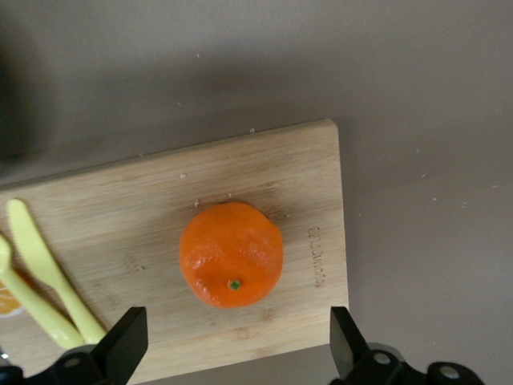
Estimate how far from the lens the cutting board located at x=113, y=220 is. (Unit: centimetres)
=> Close to 23.3 cm.
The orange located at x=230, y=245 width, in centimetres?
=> Looks like 6.8 cm.
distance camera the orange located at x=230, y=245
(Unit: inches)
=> Somewhere near 7.6 in.
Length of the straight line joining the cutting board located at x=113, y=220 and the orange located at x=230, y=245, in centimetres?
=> They're about 10.1 cm apart.
